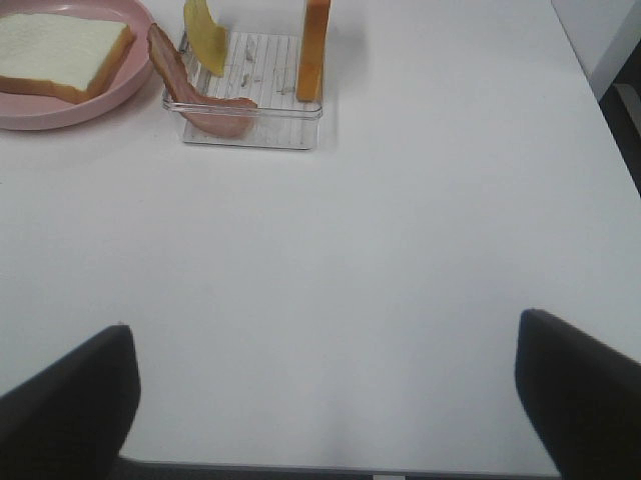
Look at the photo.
Tell me the distance from the camera to the spot at (611,211). Round it. -> ~17 inches
Could you tell me how far apart the spot at (358,417) and the spot at (611,211) really are? Round it. -> ~11 inches
For the log: distance between the spot at (543,102) and the spot at (290,167)? Round it. -> ~11 inches
How far back is the spot at (290,167) relative to the spot at (358,417), as seen by the camera? Round it. -> ~5 inches
closer to camera: the spot at (543,102) or the spot at (389,249)? -> The spot at (389,249)
For this image, is the spot at (133,150) less than 10 inches away from the camera? True or false? -> False
Estimate the camera's range to the spot at (110,115). Round it. -> ~18 inches
